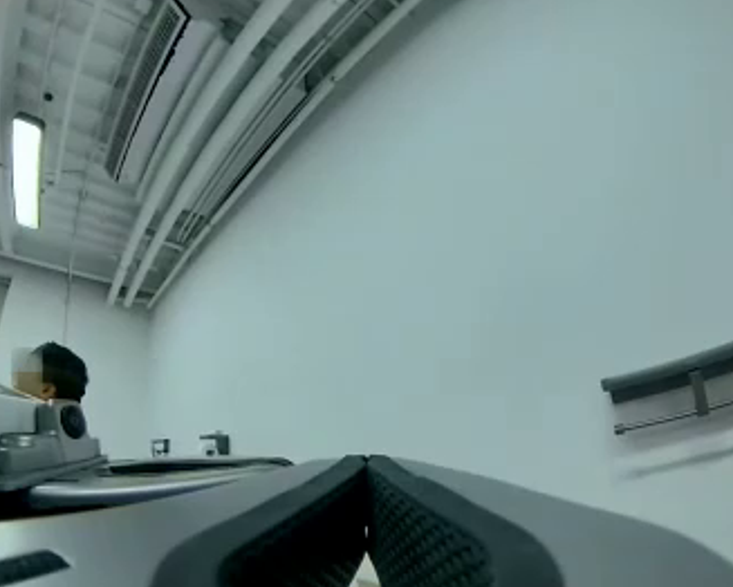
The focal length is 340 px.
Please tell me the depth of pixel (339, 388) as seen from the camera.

1036 millimetres

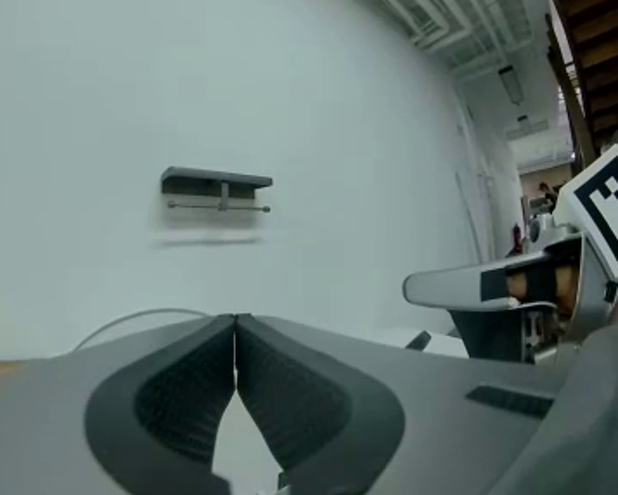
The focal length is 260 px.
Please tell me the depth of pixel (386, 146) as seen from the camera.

1302 millimetres

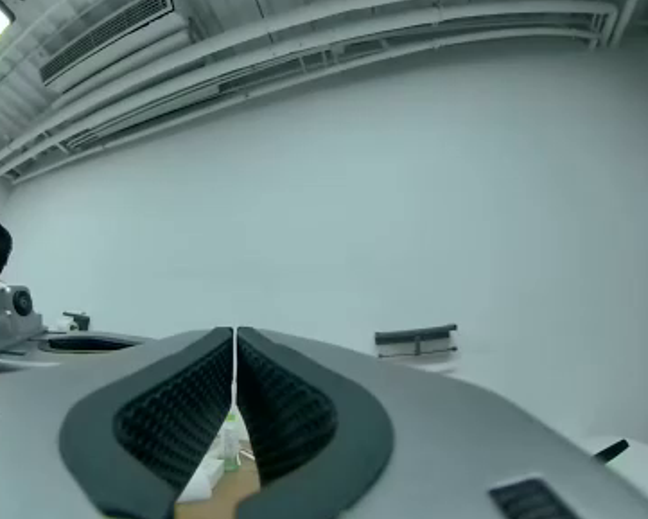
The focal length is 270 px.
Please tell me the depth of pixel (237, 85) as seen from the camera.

1546 millimetres

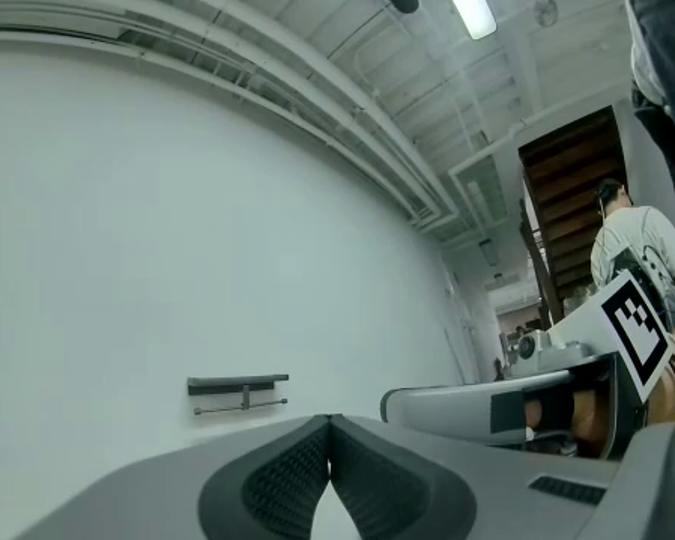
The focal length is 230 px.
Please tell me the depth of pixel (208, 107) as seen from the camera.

1008 millimetres

